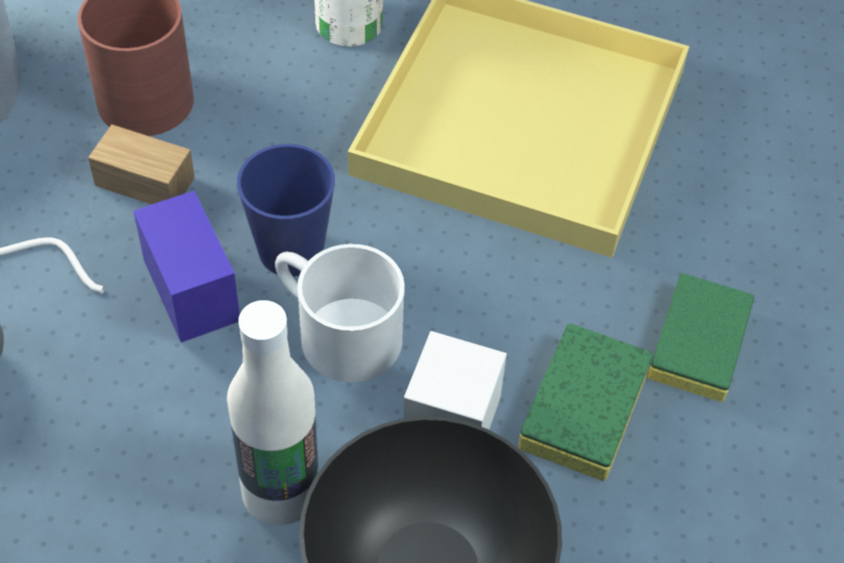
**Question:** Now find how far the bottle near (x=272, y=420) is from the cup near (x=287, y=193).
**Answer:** About 308 mm.

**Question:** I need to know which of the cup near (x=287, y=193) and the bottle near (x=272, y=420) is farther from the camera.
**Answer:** The cup.

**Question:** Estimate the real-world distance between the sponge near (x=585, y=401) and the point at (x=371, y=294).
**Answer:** About 203 mm.

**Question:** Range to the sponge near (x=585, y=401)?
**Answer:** About 1104 mm.

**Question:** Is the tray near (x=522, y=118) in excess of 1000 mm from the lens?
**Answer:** Yes.

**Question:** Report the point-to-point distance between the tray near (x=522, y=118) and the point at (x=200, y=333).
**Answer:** About 375 mm.

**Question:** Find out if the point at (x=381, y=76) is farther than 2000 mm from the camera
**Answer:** No.

